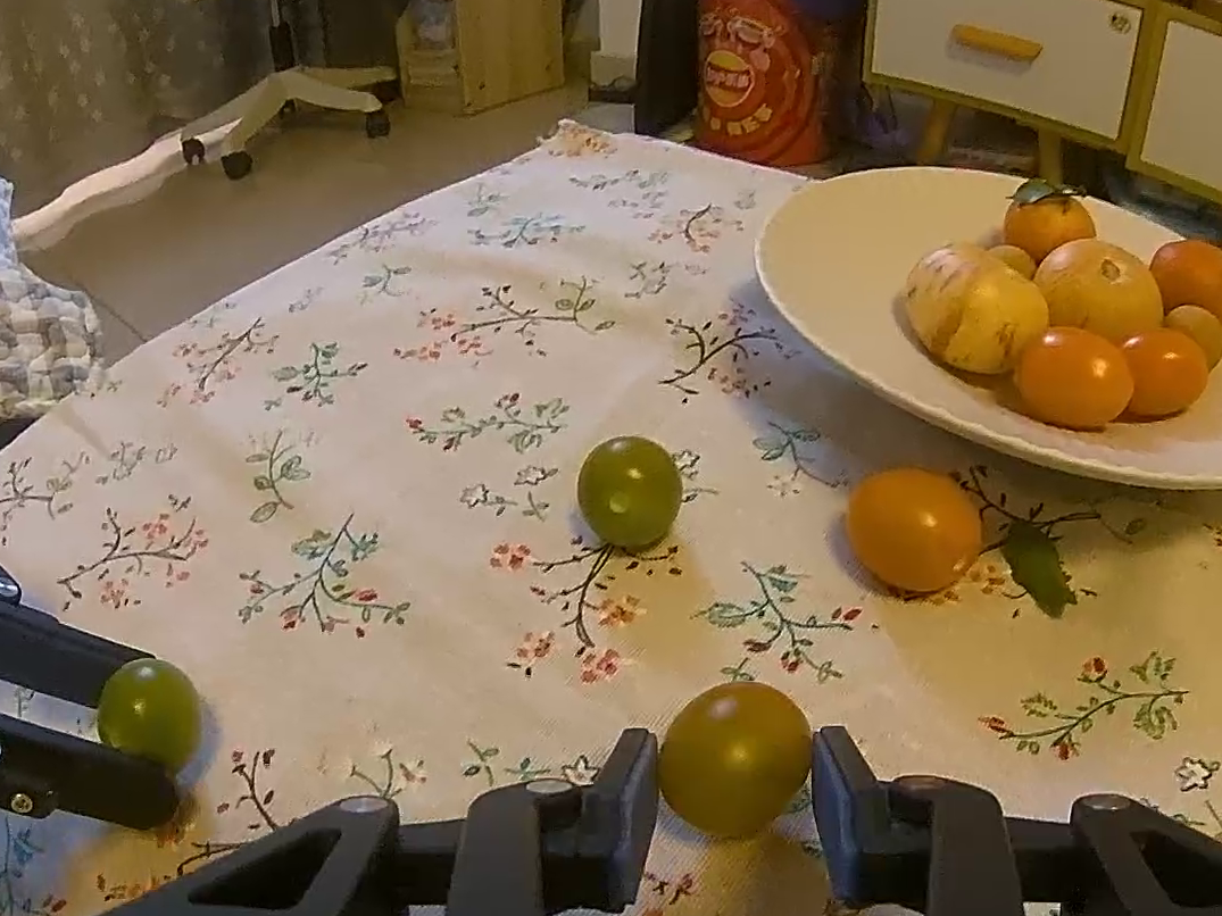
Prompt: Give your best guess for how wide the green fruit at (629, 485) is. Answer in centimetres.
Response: 2.7cm

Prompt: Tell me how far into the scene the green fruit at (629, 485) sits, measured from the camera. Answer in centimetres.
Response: 21.4cm

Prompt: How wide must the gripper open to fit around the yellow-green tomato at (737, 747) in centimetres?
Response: 2.6cm

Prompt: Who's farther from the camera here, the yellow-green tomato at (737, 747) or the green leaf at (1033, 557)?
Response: The green leaf

